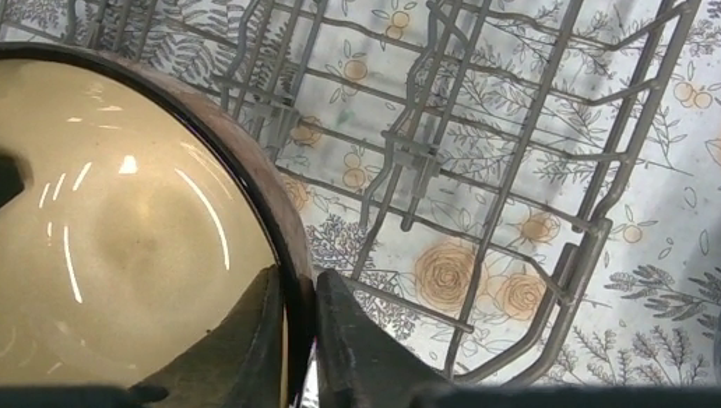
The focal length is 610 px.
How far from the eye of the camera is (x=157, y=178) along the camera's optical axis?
187 millimetres

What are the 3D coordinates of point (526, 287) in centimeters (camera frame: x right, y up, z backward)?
(9.0, -4.6, -34.3)

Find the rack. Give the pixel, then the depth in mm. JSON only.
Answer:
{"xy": [488, 76], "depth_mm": 336}

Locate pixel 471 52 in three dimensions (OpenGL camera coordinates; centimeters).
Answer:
(5.7, 7.9, -32.3)

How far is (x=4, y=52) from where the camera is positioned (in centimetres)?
12.9

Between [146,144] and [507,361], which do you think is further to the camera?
[507,361]

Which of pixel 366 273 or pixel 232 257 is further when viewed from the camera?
pixel 366 273

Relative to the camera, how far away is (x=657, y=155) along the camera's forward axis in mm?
329

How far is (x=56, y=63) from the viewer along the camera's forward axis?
5.23 inches

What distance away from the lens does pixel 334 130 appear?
1.121 ft

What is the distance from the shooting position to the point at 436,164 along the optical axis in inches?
13.00

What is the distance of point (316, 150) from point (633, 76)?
0.172m

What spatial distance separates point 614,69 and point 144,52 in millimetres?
266

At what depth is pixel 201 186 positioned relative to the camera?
184 mm

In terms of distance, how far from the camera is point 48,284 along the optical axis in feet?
0.622

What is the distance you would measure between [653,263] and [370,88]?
17.7cm

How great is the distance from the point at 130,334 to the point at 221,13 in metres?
0.221

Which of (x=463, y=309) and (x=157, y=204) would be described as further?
(x=463, y=309)
